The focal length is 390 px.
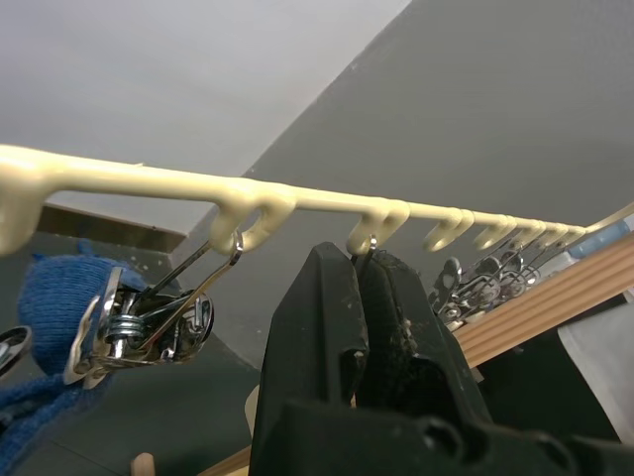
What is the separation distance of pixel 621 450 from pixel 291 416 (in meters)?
0.045

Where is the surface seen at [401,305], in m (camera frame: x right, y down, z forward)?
(0.016, 0.012, 0.072)

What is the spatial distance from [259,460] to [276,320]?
0.024m

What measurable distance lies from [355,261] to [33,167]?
0.065 meters

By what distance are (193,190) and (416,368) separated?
0.050 m

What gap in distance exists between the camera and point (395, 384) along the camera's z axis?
6.5 cm

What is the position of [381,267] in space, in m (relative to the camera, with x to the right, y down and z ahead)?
(0.014, 0.006, 0.084)

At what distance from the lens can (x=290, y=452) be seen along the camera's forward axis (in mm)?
46

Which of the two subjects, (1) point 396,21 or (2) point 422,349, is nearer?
(2) point 422,349

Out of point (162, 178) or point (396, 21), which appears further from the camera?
point (396, 21)

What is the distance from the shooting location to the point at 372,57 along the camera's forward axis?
843 mm

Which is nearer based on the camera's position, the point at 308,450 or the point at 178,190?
the point at 308,450

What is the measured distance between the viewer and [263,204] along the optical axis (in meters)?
0.083

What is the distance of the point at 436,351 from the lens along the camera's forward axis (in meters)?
0.065

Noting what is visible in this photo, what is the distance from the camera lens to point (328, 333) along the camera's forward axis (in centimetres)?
6.4

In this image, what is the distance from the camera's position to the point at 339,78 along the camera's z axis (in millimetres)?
897

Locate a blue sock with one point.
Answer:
(55, 298)

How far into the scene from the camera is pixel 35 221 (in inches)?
2.60
